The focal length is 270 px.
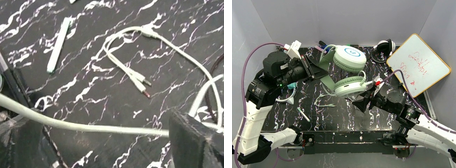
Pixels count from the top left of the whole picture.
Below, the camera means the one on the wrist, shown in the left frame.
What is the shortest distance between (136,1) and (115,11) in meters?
0.044

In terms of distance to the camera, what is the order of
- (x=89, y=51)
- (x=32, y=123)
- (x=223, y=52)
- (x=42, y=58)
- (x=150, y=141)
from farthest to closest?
1. (x=42, y=58)
2. (x=89, y=51)
3. (x=223, y=52)
4. (x=150, y=141)
5. (x=32, y=123)

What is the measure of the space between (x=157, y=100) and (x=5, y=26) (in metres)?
0.407

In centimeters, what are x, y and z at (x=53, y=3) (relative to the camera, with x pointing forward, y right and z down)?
(59.7, -13.1, -18.0)

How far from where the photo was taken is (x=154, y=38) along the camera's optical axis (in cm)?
45.7

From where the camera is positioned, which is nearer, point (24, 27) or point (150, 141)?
point (150, 141)

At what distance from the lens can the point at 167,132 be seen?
367 millimetres

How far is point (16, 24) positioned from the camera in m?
0.604

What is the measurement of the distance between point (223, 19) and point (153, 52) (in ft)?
0.409

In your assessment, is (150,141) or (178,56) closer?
(150,141)

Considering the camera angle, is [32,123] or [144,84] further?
[144,84]

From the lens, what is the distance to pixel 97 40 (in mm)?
499

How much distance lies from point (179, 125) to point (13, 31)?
1.830 ft

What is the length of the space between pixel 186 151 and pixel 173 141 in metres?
0.024

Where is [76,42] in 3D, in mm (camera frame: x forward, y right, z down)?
(516, -68, -81)

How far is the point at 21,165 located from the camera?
4.58 inches

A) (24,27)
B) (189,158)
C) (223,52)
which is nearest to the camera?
(189,158)

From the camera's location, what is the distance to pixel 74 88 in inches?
18.28

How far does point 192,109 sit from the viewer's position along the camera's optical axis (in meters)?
0.375

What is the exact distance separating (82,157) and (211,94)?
0.210m

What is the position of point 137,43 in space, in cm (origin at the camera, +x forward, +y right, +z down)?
(46.4, 4.5, -7.1)

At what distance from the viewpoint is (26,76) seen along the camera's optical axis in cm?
51.6

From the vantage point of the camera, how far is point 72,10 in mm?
564
